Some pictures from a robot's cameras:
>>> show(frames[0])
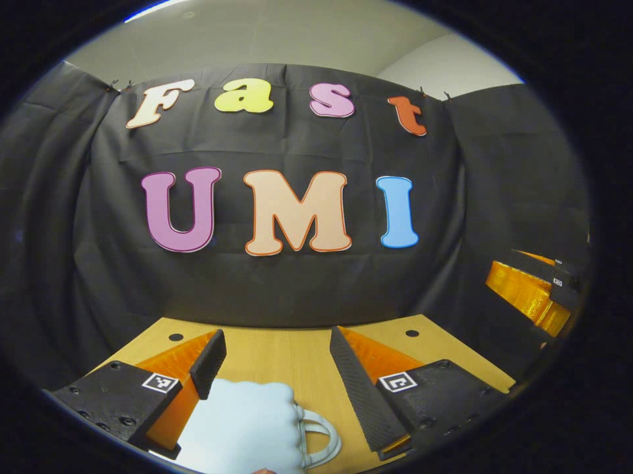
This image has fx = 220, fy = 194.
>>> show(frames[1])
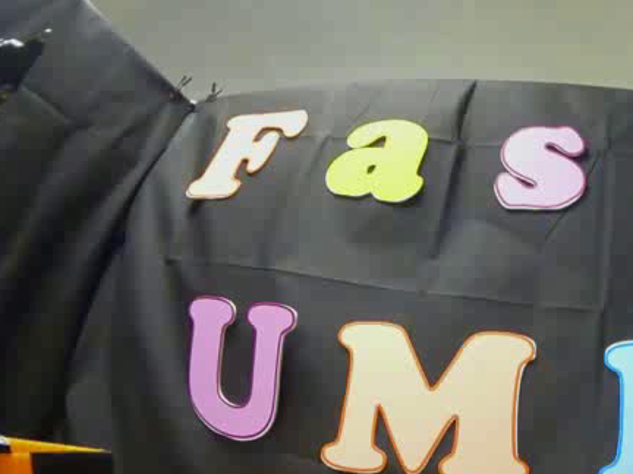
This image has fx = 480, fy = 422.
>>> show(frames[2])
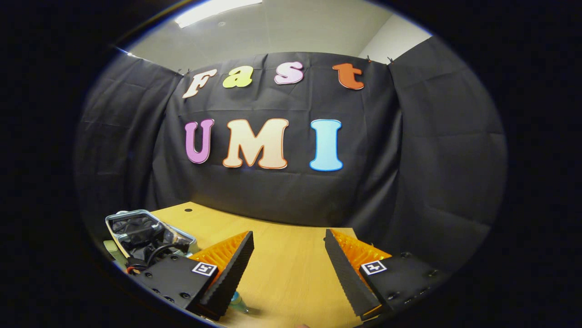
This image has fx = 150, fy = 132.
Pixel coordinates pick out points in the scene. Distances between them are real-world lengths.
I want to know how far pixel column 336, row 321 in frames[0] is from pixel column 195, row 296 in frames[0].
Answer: 524 millimetres
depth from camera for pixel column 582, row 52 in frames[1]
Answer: 2124 millimetres
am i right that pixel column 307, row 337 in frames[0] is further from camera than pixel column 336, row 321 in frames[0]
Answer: No
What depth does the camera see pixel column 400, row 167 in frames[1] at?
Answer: 1042 millimetres
